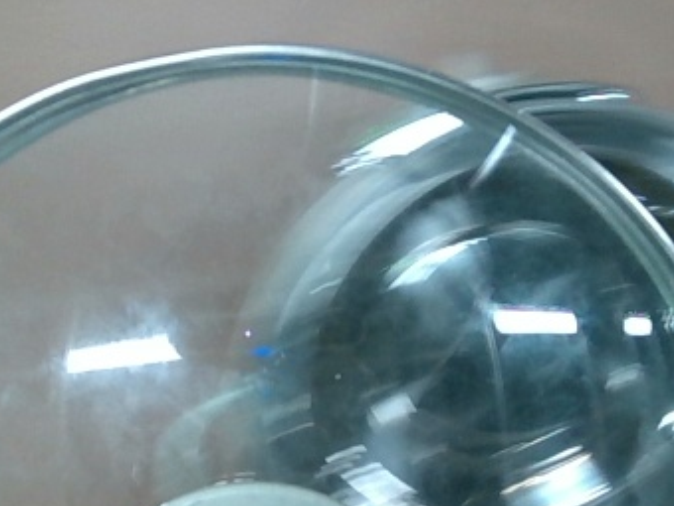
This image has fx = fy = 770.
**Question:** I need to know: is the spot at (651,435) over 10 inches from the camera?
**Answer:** No.

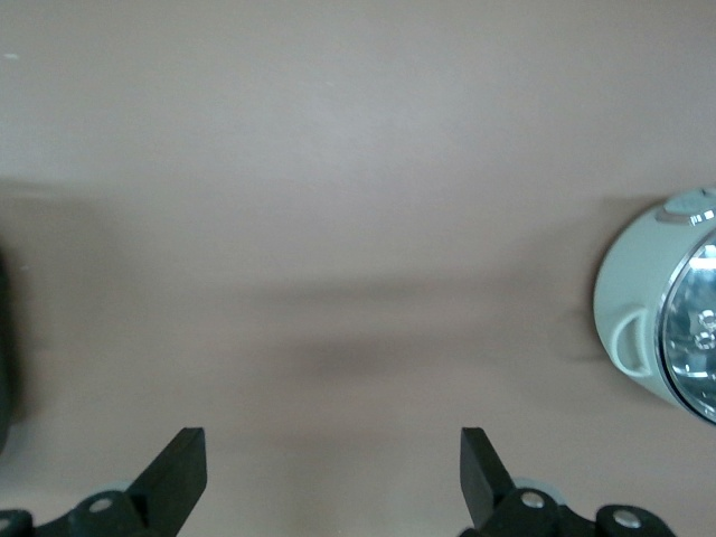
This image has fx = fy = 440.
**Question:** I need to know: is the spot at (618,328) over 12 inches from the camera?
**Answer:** Yes.

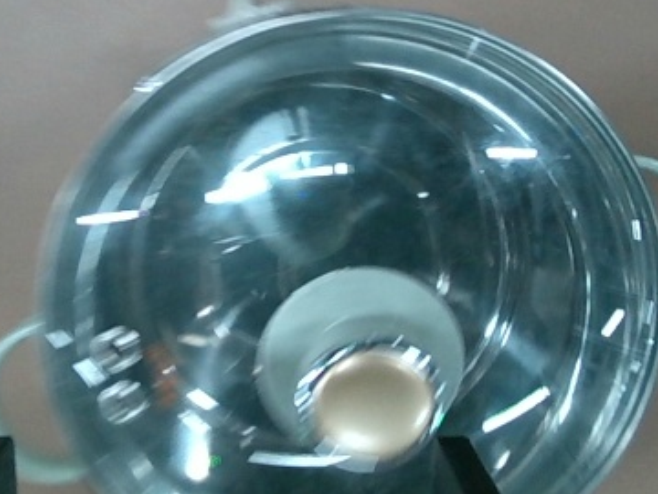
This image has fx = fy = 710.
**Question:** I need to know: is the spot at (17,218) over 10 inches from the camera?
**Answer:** Yes.

